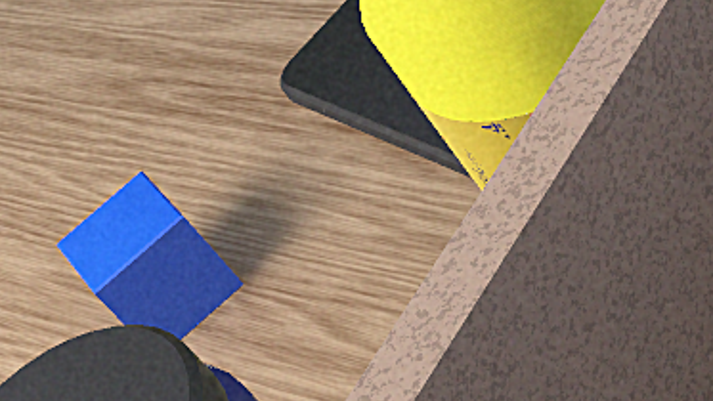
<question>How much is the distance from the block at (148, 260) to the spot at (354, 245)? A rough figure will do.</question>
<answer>0.06 meters</answer>
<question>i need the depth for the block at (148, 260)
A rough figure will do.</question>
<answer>0.61 meters</answer>
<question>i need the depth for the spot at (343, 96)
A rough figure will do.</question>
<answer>0.65 meters</answer>
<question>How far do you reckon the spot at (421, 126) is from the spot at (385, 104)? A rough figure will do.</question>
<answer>0.02 meters</answer>
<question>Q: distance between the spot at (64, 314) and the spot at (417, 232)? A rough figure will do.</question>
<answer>0.13 meters</answer>
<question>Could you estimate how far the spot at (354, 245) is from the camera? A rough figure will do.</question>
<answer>0.62 meters</answer>
